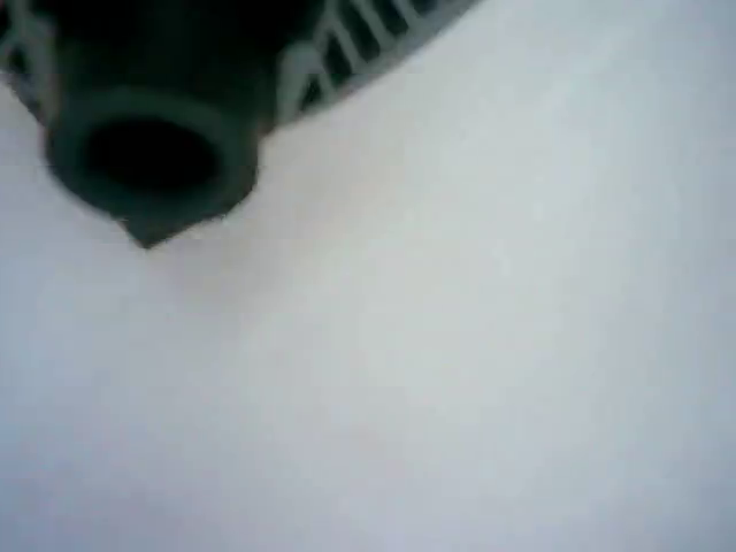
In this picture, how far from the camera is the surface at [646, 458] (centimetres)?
19.1
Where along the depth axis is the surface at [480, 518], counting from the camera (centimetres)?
18.8
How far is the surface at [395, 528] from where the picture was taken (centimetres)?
18.8
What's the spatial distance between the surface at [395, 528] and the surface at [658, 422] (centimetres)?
10.5
